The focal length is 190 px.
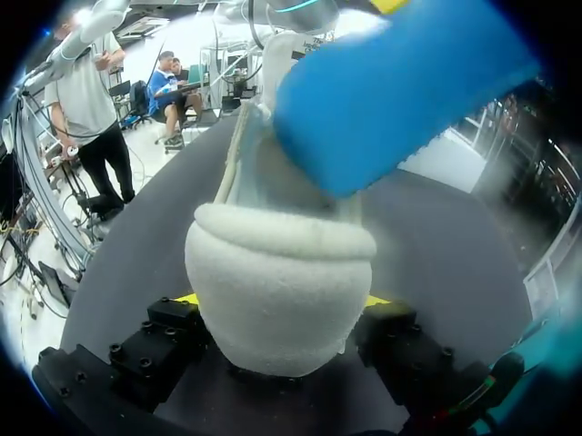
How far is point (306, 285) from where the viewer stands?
5.2cm

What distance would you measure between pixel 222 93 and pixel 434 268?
2327 millimetres

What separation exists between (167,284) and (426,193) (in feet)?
1.27

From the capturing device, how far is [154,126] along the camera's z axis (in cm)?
278.8

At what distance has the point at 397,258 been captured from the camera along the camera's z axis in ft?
0.56

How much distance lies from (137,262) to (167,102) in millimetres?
2331

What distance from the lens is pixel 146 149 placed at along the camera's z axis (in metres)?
2.04

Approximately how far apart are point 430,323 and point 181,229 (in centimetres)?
26.3

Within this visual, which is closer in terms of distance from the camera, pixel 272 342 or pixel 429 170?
pixel 272 342

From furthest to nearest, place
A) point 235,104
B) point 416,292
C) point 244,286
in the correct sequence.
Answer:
point 235,104 > point 416,292 > point 244,286

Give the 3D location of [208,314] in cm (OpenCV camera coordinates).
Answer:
(-3.0, 3.7, 6.4)

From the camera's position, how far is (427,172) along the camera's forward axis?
0.30m

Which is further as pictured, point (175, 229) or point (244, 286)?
point (175, 229)

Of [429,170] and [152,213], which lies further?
[429,170]

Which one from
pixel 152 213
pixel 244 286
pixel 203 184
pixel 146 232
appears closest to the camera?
pixel 244 286

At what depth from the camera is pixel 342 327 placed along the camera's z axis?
0.06m

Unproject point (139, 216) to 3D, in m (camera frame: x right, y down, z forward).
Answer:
(-0.179, -0.003, 0.187)

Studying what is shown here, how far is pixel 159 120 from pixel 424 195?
8.740ft

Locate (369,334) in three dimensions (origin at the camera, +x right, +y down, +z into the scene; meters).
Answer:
(0.037, 0.050, 0.067)

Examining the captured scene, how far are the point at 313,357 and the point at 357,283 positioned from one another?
0.04 meters

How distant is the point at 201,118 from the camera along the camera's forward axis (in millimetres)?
1600

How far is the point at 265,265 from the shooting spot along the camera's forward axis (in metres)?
0.05

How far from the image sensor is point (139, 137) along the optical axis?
2.41 metres
